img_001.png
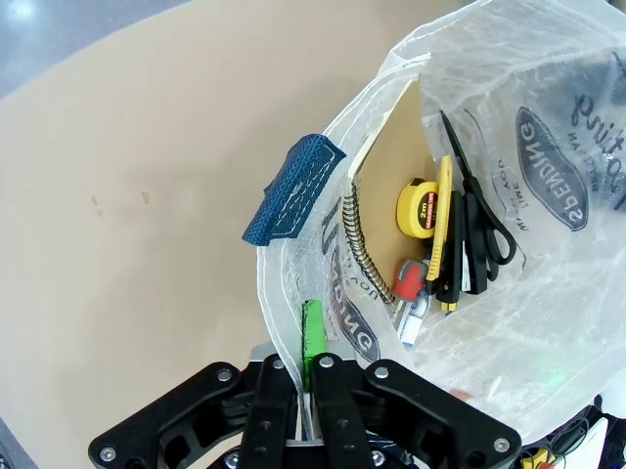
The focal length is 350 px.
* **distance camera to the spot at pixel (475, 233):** 0.346 metres.
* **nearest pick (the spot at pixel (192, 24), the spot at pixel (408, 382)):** The spot at pixel (408, 382).
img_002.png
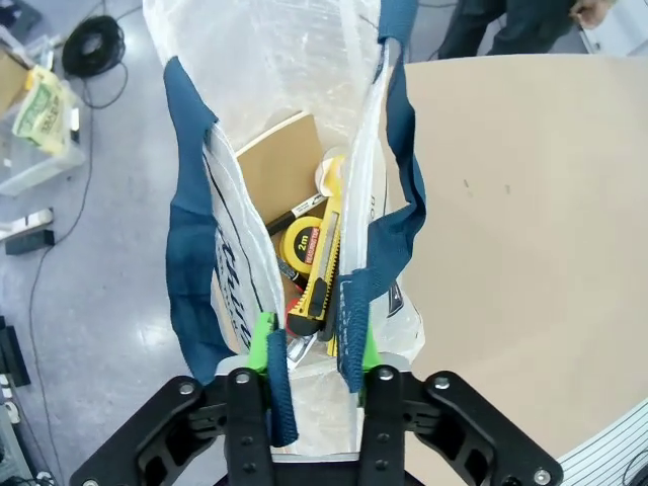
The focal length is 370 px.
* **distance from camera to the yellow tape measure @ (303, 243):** 0.384 metres.
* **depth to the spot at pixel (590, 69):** 0.440 metres.
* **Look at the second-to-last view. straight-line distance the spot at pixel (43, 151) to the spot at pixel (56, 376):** 0.269 metres.
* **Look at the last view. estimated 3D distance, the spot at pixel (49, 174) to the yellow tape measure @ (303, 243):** 1.505 metres.
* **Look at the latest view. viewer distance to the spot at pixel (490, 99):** 0.432 metres.
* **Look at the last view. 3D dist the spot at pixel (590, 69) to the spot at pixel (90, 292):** 1.683 metres.
